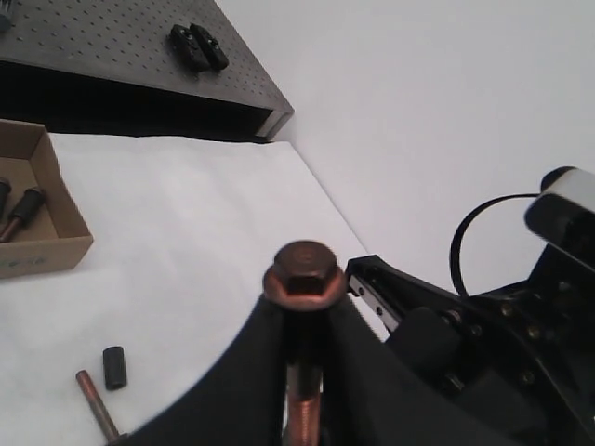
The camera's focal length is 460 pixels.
Question: Estimate the distance from the camera to the surface at (118, 331). Use a full sentence.
Answer: The scene depth at the surface at (118, 331) is 0.452 meters.

Question: Is the surface at (197, 147) out past 0.5 meters from the camera?
Answer: Yes.

Question: Depth of the surface at (348, 85) from the viewer? Use a full sentence.
Answer: The camera is separated from the surface at (348, 85) by 0.870 meters.

